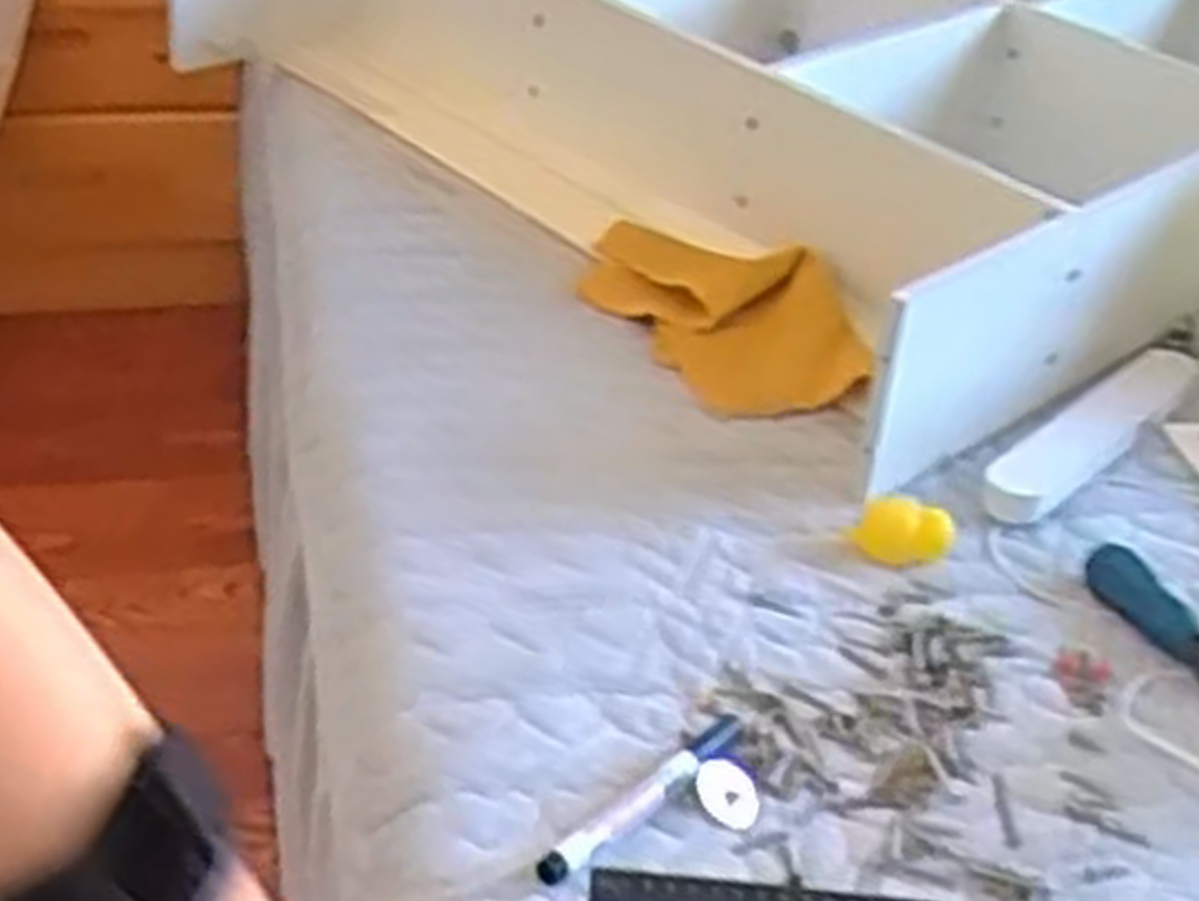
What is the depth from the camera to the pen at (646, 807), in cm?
73.8
